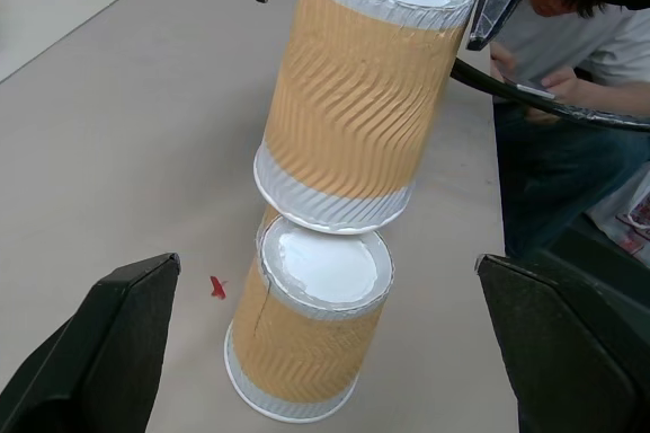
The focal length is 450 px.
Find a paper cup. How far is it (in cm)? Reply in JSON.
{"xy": [371, 53], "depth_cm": 12.7}
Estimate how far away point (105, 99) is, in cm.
33.5
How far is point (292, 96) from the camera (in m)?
0.15
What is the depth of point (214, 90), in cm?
36.2
